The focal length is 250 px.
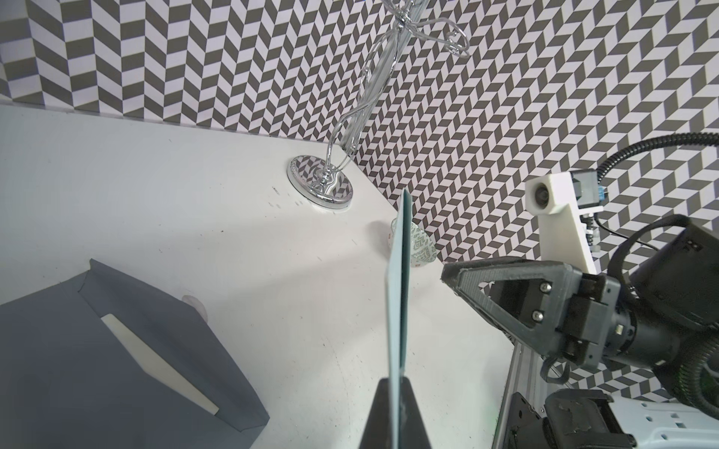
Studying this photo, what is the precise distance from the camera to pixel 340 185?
0.57 metres

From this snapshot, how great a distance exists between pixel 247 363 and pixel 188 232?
18.2 cm

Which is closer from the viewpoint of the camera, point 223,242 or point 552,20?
point 223,242

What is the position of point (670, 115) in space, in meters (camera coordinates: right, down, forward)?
(0.505, -0.211, 0.440)

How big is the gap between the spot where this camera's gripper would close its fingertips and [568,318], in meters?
0.16

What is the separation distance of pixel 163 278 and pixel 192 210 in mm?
111

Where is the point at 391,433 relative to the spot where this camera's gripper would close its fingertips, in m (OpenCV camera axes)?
(0.002, -0.004, -0.031)

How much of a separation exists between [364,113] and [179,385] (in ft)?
2.34

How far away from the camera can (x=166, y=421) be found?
0.700 feet

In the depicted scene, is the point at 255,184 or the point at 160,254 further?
the point at 255,184

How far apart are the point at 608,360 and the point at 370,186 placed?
0.59 metres

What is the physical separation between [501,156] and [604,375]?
0.52m

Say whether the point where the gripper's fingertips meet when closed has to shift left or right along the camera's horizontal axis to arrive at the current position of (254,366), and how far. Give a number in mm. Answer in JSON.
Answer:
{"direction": "left", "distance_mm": 140}

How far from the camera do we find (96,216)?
0.28 meters

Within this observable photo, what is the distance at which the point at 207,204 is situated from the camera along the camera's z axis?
0.37 metres

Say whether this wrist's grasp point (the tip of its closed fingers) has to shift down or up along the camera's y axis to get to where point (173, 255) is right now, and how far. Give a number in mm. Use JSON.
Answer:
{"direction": "up", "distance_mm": 34}

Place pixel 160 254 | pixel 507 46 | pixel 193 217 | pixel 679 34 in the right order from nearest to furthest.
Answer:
pixel 160 254
pixel 193 217
pixel 679 34
pixel 507 46

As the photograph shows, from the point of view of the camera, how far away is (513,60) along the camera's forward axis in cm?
54.4

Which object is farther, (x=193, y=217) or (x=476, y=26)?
(x=476, y=26)

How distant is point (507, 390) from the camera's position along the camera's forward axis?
478mm

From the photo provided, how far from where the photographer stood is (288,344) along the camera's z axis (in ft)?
1.01

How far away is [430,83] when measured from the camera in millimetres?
649

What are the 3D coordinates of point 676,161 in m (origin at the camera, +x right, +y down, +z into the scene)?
(0.525, -0.137, 0.447)

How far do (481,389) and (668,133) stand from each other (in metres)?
0.54

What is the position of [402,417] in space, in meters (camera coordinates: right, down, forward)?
(0.006, 0.046, 0.071)

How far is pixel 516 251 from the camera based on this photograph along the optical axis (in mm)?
619

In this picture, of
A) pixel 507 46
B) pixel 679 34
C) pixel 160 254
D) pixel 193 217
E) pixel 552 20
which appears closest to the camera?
pixel 160 254
